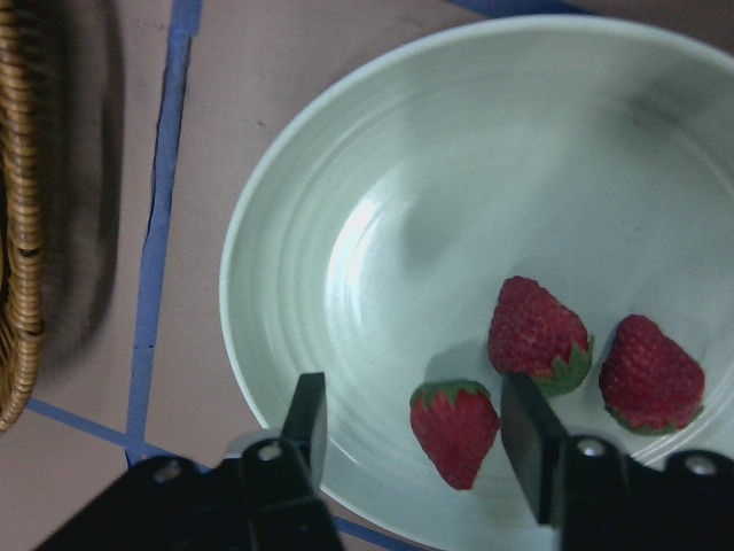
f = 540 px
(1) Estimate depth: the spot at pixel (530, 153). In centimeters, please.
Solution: Around 16.0 centimeters.
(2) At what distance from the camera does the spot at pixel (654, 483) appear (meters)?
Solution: That's 0.103 meters.
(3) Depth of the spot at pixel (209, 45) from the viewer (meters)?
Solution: The depth is 0.169 meters.
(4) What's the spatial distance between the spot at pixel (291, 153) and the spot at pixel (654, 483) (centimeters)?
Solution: About 12.2 centimeters apart.
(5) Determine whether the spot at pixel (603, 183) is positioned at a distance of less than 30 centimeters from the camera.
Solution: yes
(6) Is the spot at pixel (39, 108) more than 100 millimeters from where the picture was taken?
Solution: yes
